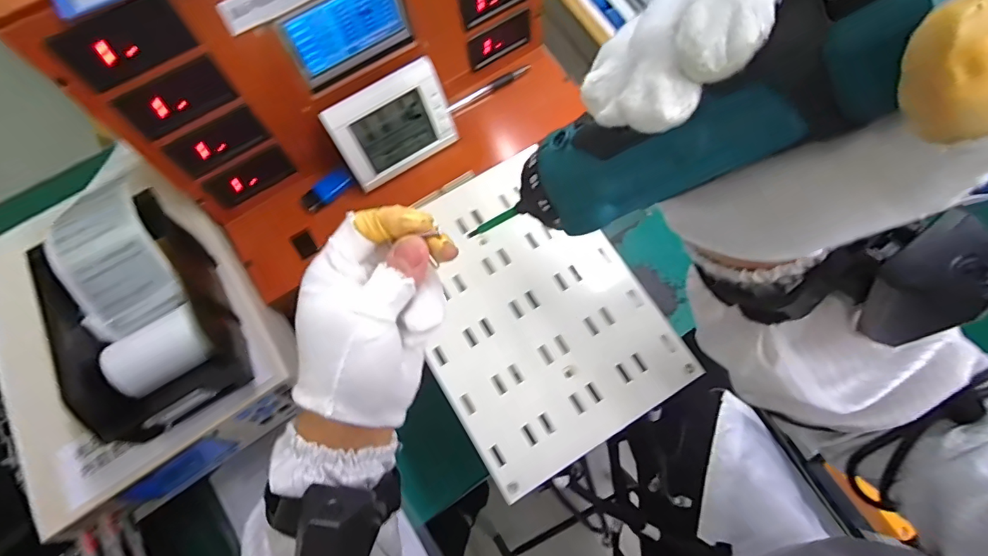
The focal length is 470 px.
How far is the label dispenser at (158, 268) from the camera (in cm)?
39.5
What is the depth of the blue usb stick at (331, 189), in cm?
48.8
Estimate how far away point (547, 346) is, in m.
0.370
